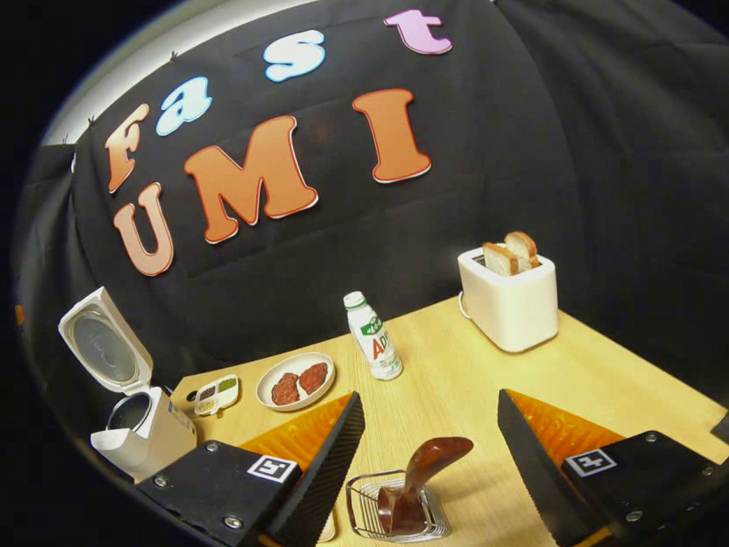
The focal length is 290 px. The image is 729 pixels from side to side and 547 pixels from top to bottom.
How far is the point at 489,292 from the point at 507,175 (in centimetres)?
53.2

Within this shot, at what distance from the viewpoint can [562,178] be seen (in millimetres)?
709

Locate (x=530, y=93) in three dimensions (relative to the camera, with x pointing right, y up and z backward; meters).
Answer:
(0.494, 0.677, -0.626)

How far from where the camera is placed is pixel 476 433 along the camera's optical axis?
0.283 m

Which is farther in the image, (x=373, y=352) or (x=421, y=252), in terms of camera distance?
(x=421, y=252)

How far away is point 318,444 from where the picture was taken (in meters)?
0.092

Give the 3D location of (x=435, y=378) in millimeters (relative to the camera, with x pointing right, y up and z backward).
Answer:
(110, -197, -429)

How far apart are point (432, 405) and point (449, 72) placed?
94.1cm

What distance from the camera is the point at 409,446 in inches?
12.16

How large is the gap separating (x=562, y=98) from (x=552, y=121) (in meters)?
0.108

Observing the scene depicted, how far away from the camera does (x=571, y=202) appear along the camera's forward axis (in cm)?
73.0

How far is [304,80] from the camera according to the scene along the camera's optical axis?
609 mm

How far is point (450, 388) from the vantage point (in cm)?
39.3

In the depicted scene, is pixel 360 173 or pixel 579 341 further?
pixel 360 173

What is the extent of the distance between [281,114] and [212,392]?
32.82 inches

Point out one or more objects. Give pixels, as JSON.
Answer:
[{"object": "wooden spoon", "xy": [416, 477]}]

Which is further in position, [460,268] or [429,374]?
[460,268]

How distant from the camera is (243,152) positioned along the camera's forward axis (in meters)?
0.662
